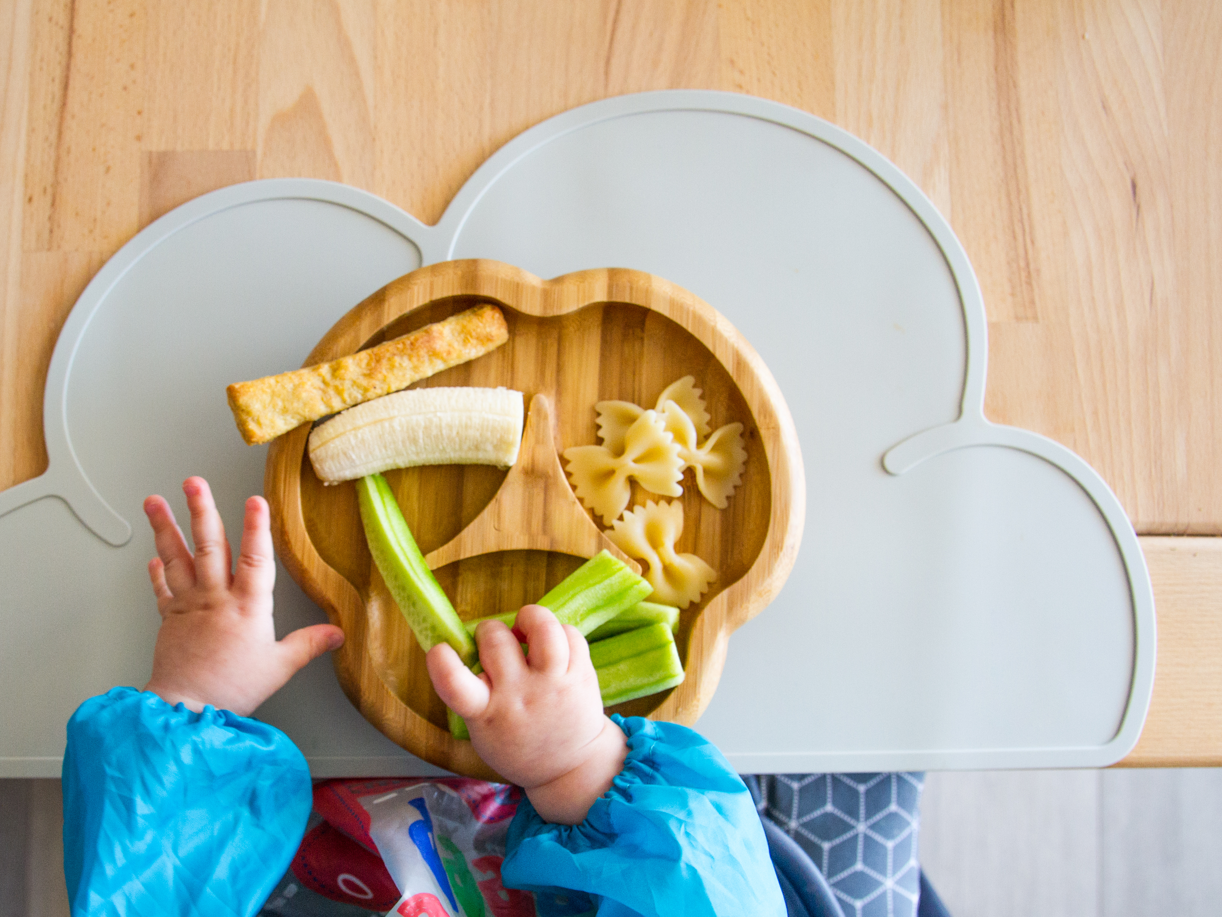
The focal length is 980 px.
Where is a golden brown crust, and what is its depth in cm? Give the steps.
Location: (363, 372)
Edges: (238, 419), (505, 323)
Size in the image = √((505 - 238)² + (419 - 323)²) = 284 px
Actual size ≈ 10.2 cm
Depth = focal length · actual size / size in the image = 980 · 10.2 / 284 = 35.2 cm
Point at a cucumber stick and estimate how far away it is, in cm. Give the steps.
Location: (587, 595)
Edges: (467, 628), (649, 583)
Size in the image = √((649 - 467)² + (628 - 583)²) = 187 px
Actual size ≈ 6.6 cm
Depth = focal length · actual size / size in the image = 980 · 6.6 / 187 = 34.6 cm
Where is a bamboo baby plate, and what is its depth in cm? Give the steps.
Location: (535, 496)
Edges: (313, 595), (761, 365)
Size in the image = √((761 - 313)² + (595 - 365)²) = 504 px
Actual size ≈ 18.5 cm
Depth = focal length · actual size / size in the image = 980 · 18.5 / 504 = 36.0 cm
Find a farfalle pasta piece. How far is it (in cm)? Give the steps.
Location: (626, 464)
Edges: (573, 489), (677, 446)
Size in the image = √((677 - 573)² + (489 - 446)²) = 113 px
Actual size ≈ 4.1 cm
Depth = focal length · actual size / size in the image = 980 · 4.1 / 113 = 35.6 cm
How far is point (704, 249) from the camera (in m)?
0.40
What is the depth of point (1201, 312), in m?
0.41
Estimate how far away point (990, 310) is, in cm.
41.0
